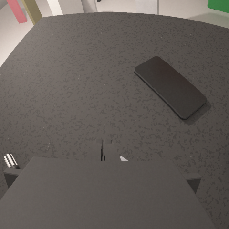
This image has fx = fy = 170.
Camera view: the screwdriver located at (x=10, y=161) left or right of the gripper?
left
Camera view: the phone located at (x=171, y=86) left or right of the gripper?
right
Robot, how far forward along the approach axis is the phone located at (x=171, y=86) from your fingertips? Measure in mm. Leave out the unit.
154
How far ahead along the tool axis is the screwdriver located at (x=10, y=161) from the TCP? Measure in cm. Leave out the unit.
9.1
